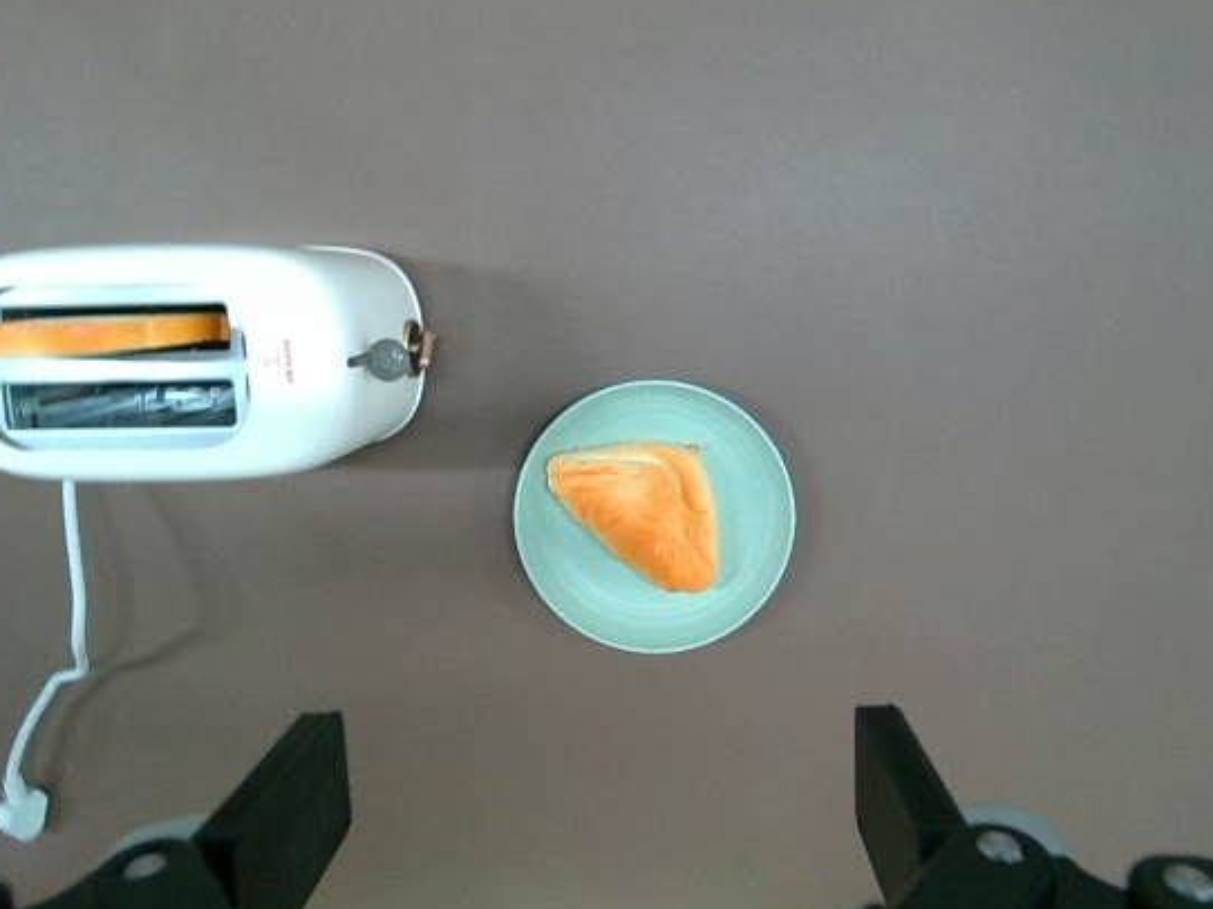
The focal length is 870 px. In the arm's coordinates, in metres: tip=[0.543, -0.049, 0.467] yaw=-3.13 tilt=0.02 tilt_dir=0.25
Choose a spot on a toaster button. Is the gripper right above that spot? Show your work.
Toaster button: at (390, 359)
Spot straight below the gripper: (668, 392)
Offset right in the image ≈ -0.154 m
Offset up in the image ≈ 0.038 m
Image right, in the arm's axes = (cos(yaw), sin(yaw)) = (cos(-3.13), sin(-3.13)) = (-1.000, -0.012)
Image up, in the arm's axes = (-sin(yaw), cos(yaw)) = (0.012, -1.000)
Move = offset right × image right + offset up × image up = -0.154 × (-1.000, -0.012) + 0.038 × (0.012, -1.000) = (0.154, -0.036) m
New position = tip + move = (0.543, -0.049) + (0.154, -0.036) = (0.697, -0.085) m
Length of the move = √(0.154² + (-0.036)²) = 0.158 m
Lined up (within 0.02 m)? 0.158 ≥ 0.02, so no
